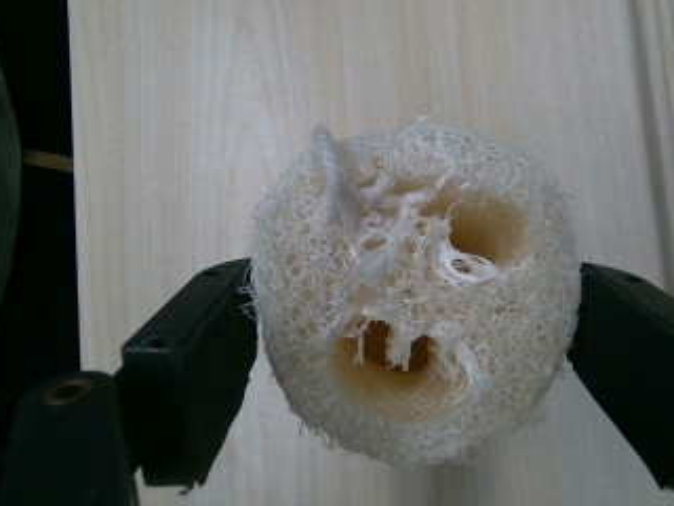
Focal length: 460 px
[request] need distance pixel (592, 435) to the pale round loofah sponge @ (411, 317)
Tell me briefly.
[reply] Close to 108 millimeters.
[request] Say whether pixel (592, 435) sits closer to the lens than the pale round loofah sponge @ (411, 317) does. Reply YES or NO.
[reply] NO
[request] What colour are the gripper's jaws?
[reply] The gripper's jaws are black.
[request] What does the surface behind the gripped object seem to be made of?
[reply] It seems to be made of light wood or a wood-look board.
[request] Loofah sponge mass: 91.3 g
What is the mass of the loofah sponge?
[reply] The loofah sponge has a mass of 91.3 g.
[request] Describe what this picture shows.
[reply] A pale, fibrous loofah sponge with hollow channels and a short white cord sits between two dark gripper jaws, above a light wood-grain surface.
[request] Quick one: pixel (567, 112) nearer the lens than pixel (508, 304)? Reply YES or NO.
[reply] NO
